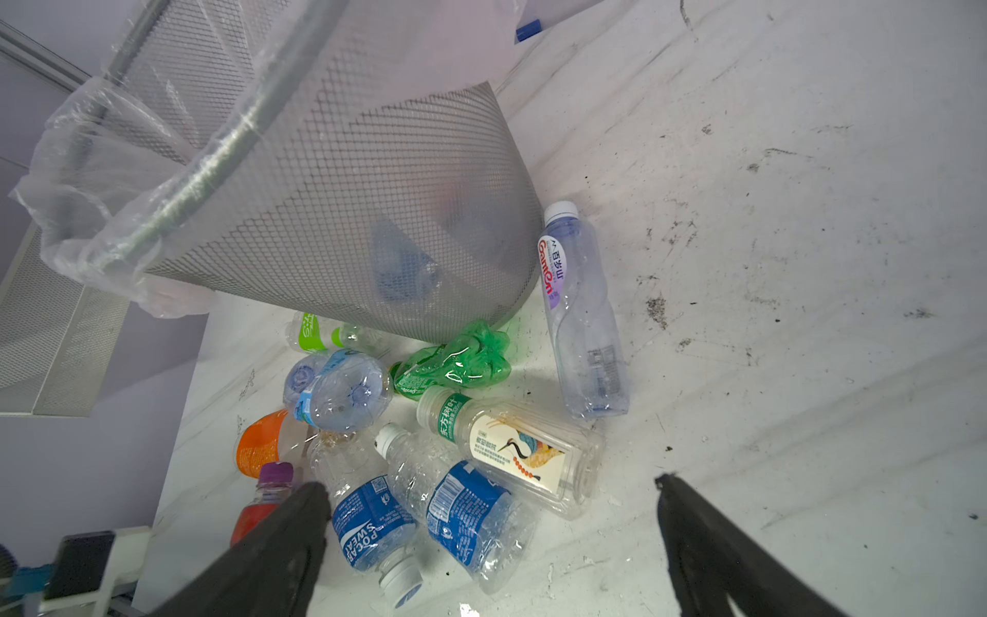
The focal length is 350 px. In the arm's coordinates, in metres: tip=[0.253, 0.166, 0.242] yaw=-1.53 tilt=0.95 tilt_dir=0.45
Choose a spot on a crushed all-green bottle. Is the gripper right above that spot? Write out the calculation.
Crushed all-green bottle: pixel (454, 363)
Going straight down, the gripper lands at: (621, 460)
Gap right in the image ≈ -0.116 m
Gap up in the image ≈ 0.074 m
Image right, in the arm's axes = (cos(yaw), sin(yaw)) = (cos(-1.53), sin(-1.53)) = (0.041, -0.999)
Image up, in the arm's axes = (-sin(yaw), cos(yaw)) = (0.999, 0.041)
Move = gap right * image right + gap up * image up = -0.116 * (0.041, -0.999) + 0.074 * (0.999, 0.041) = (0.069, 0.119) m
Target = tip + move = (0.253, 0.166) + (0.069, 0.119) = (0.322, 0.285) m
Distance to move = sqrt(0.069^2 + 0.119^2) = 0.138 m
Lined up (within 0.02 m)? 0.138 >= 0.02, so no
